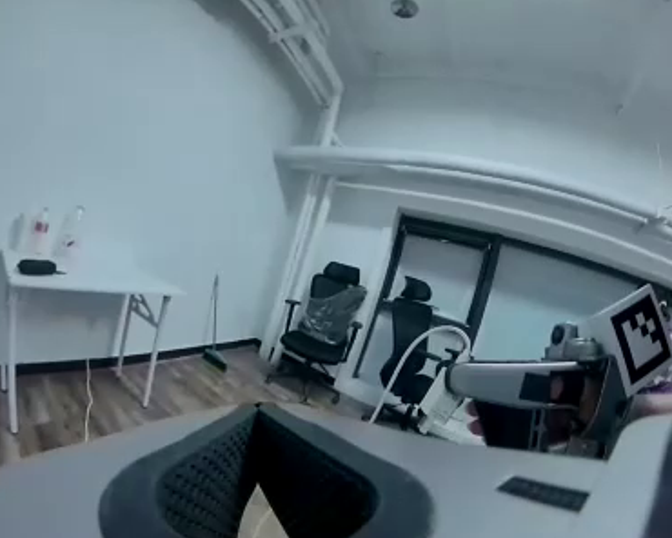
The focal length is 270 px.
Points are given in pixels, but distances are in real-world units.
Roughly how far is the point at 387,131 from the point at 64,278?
9.259 ft

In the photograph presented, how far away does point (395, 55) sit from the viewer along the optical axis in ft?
8.334

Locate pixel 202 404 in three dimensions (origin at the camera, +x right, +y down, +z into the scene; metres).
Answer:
(-0.846, 0.926, 1.563)

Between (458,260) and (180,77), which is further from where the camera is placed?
(458,260)

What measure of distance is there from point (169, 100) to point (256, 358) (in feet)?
8.054

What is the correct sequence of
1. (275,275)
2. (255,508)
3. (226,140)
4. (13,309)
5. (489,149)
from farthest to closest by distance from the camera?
(275,275) → (489,149) → (226,140) → (255,508) → (13,309)

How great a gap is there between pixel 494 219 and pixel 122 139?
2903mm

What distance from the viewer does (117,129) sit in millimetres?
1120

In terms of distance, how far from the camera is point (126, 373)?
1457 millimetres

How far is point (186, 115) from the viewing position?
1.527m

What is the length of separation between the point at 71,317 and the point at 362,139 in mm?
2889

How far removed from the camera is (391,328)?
113.82 inches

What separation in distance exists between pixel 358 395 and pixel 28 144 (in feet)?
10.525

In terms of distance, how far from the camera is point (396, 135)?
2.582m

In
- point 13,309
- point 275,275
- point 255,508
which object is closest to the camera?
point 13,309

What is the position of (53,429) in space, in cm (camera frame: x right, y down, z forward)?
(-125.5, 79.4, 72.4)

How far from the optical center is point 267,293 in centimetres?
307.9

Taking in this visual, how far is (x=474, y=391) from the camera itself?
19.7 cm

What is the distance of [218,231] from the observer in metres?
2.114

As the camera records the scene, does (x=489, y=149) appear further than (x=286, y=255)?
No

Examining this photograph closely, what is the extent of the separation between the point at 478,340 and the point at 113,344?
3.112 metres

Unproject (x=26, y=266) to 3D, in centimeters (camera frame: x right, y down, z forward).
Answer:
(-107.4, -1.1, 57.3)

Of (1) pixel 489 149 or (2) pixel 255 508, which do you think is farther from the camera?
(1) pixel 489 149
